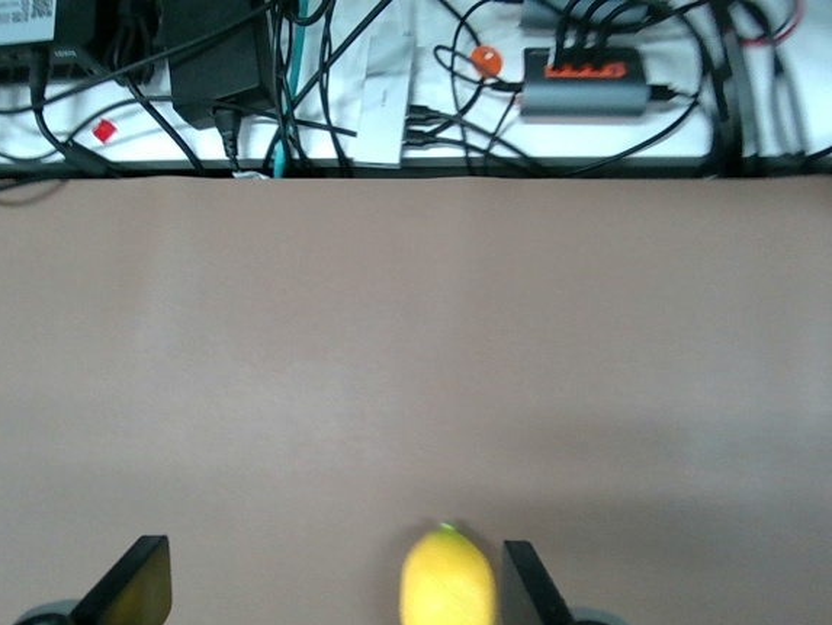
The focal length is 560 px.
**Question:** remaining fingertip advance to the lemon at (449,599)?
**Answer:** Looks like 19.0 centimetres.

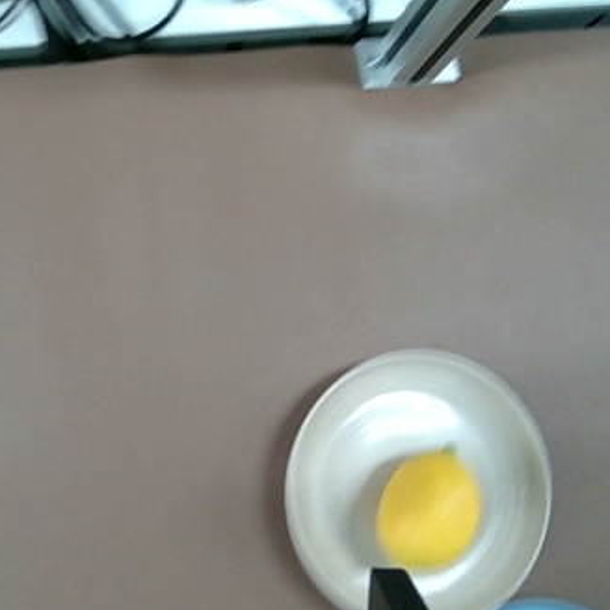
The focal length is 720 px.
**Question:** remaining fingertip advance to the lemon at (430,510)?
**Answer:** Looks like 31.0 centimetres.

